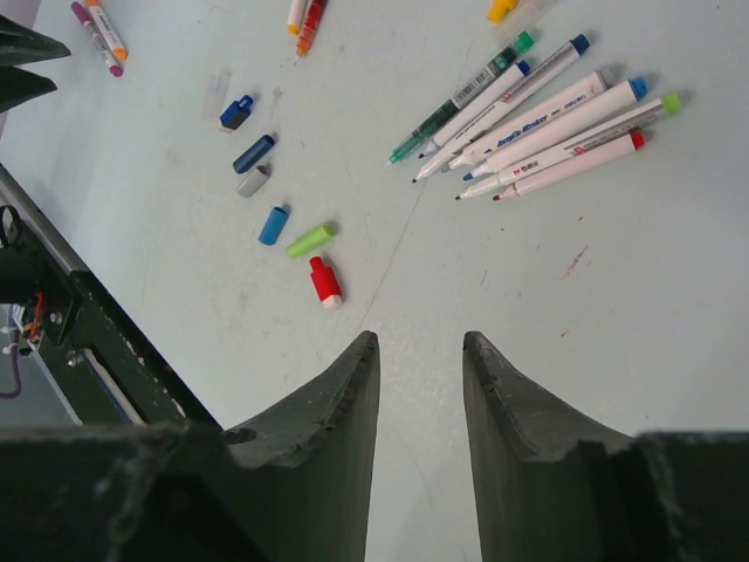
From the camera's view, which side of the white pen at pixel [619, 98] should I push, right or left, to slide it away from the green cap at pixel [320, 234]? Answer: left
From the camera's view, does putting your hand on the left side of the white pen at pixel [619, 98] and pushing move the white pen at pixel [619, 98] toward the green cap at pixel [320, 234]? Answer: no
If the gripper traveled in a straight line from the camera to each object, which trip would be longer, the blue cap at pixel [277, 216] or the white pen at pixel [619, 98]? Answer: the blue cap
